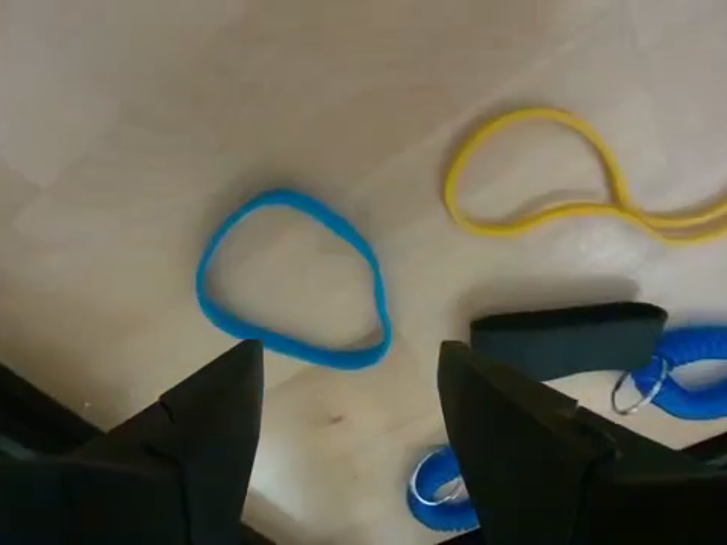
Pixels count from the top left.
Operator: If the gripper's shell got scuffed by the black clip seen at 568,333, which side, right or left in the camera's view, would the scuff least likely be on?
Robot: left
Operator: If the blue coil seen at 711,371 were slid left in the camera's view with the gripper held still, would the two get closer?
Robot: yes
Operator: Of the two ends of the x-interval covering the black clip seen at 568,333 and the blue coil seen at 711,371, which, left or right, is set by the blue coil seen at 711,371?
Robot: right
